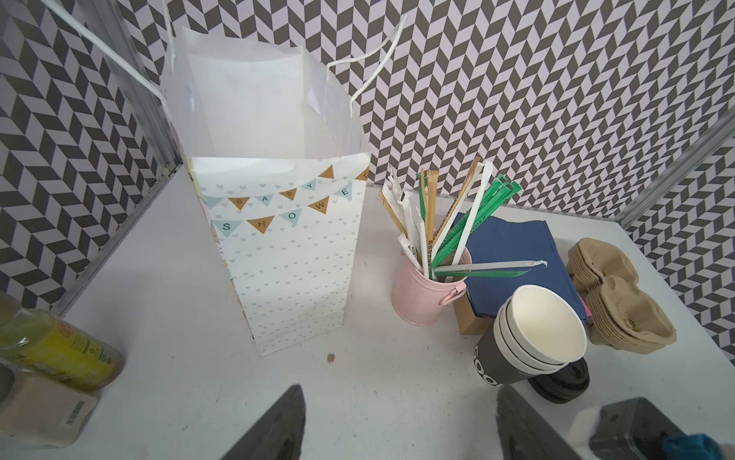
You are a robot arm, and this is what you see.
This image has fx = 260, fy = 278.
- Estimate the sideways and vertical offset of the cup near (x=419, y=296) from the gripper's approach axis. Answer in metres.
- Move the gripper 0.042 metres to the right and 0.129 metres down.
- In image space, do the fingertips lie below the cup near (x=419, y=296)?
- Yes.
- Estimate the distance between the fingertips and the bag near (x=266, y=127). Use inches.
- I'd put it at 13.8 inches.
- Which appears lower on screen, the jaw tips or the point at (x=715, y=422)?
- In the picture, the point at (x=715, y=422) appears lower than the jaw tips.
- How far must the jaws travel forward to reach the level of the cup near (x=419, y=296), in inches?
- Something like 9.0 inches.
